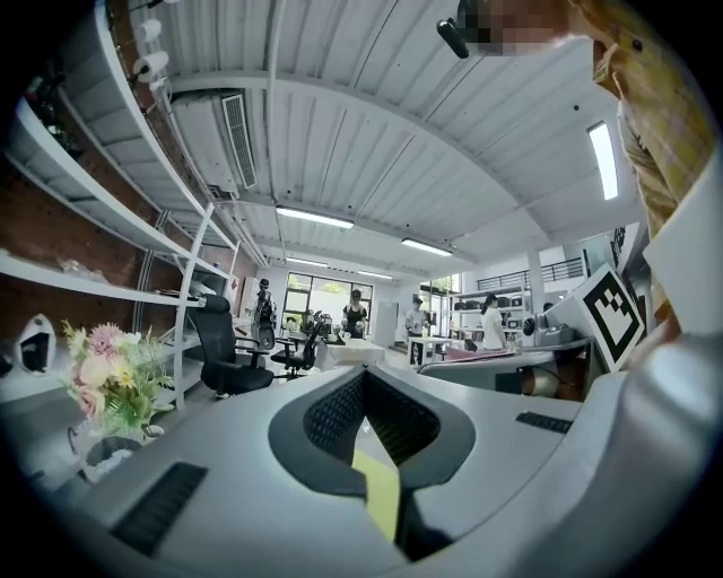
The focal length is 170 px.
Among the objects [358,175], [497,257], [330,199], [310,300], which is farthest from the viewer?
[310,300]

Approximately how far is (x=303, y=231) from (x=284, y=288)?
2.327 metres

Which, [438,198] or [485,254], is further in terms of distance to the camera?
[485,254]

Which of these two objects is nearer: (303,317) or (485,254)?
(485,254)

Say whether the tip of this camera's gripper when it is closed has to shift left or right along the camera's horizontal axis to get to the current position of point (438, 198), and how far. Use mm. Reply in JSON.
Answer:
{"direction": "right", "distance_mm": 1210}

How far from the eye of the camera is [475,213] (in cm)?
262.7

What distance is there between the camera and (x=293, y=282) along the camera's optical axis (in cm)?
526.1

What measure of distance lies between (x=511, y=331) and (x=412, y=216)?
3.059 meters

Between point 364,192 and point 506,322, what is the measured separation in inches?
150.97

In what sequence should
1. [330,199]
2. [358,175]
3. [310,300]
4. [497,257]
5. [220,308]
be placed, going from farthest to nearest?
[310,300]
[497,257]
[330,199]
[358,175]
[220,308]

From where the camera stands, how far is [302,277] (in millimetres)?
5315

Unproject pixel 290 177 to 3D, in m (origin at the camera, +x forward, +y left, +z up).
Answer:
(2.252, 1.110, 1.658)

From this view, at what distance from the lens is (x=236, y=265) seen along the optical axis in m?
4.110

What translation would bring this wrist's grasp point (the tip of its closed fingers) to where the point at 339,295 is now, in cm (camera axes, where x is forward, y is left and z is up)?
(531.0, 76.8, -26.2)

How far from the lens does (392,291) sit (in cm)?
517.7

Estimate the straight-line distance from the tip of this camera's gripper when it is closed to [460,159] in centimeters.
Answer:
223.3

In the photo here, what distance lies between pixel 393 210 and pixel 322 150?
5.260ft

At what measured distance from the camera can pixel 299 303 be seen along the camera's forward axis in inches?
208.66

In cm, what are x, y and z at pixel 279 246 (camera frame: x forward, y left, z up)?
(457.2, 241.0, 112.2)

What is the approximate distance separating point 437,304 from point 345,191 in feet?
12.672

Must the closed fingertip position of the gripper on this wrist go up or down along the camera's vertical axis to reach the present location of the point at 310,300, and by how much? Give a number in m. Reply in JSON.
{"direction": "down", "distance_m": 0.440}

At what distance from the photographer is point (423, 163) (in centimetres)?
184.0

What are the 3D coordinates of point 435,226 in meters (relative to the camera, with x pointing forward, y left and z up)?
(3.238, -1.480, 1.213)

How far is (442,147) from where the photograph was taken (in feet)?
4.494

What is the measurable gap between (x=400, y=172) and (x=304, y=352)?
287.2 centimetres

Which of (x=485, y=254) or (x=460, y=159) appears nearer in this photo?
(x=460, y=159)

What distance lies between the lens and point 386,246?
442.1cm
